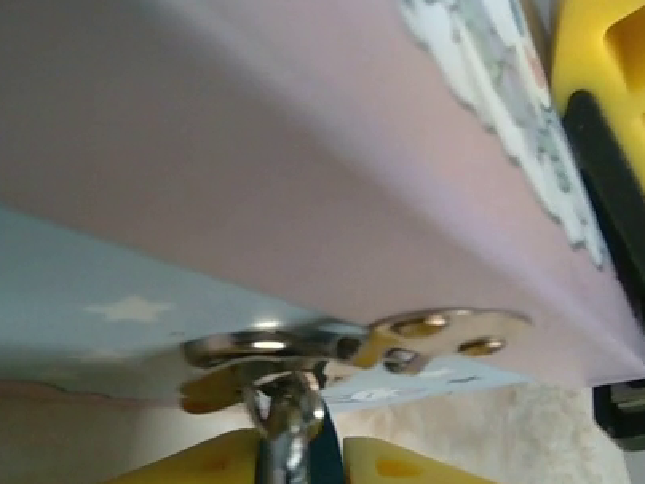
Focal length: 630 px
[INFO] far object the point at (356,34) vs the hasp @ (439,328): The hasp @ (439,328).
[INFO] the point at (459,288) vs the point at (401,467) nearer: The point at (459,288).
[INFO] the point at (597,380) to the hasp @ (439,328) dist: 2.4 in.
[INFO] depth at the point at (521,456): 11.2 in.
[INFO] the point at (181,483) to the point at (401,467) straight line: 1.1 in.
